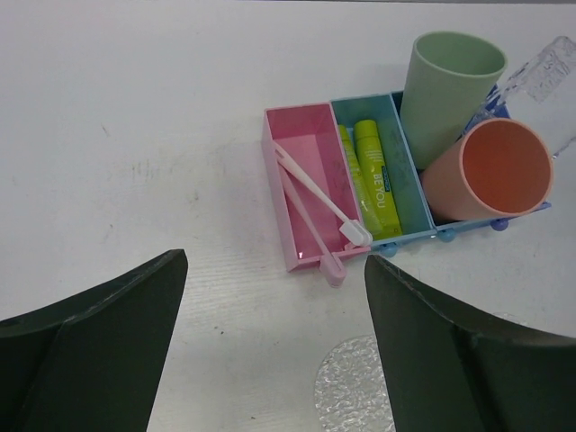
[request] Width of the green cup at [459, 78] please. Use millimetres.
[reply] 77 millimetres
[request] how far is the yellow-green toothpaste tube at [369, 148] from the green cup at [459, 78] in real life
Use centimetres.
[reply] 13.0 centimetres
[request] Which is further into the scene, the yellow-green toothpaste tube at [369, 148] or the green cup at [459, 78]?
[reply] the yellow-green toothpaste tube
